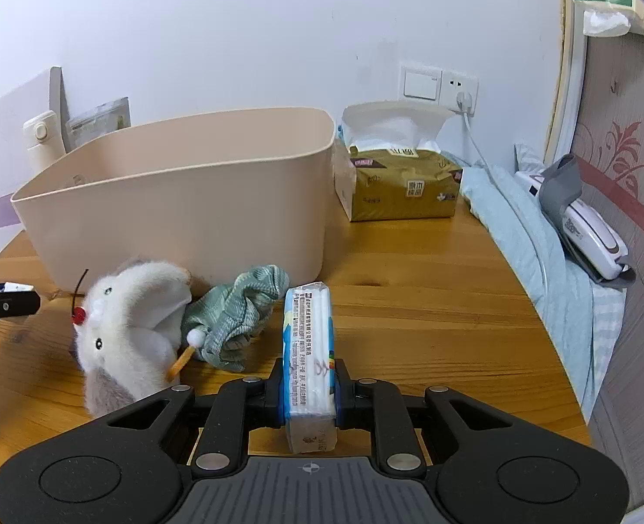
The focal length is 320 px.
How far is pixel 165,48 from me, looking through this camera (centimetres)? Roughly is fine. Don't use digits.
Answer:
fifty-two centimetres
how far is it pixel 165,48 to pixel 276,477
Give it in centimetres. Roughly is fine. Don't use digits.
Answer:
seventy-six centimetres
i need the depth for pixel 303,447
Give it in centimetres. Roughly is fine. Don't use digits.
Answer:
eleven centimetres
Under 3 centimetres from the camera, pixel 459,442? (yes/no)
Answer:
no
Quick sanity check: pixel 60,379 more than 8 centimetres out from the camera? (yes/no)
Answer:
yes
